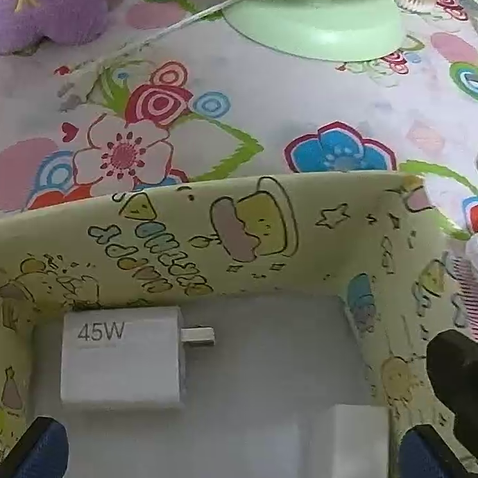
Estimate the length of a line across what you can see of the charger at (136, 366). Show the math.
Real span ≈ 4.4 cm
Endpoints: (135, 308), (138, 407)
Apparent span = √((138 − 135)² + (407 − 308)²) = 99 px
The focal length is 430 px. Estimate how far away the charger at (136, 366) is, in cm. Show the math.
Distance from the camera = focal length × real span / apparent span = 430 × 4.4 / 99 = 19.1 cm
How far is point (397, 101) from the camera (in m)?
0.286
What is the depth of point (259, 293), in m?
0.214
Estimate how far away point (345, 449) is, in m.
0.161
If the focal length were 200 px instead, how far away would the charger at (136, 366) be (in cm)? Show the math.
Distance from the camera = focal length × real span / apparent span = 200 × 4.4 / 99 = 8.9 cm
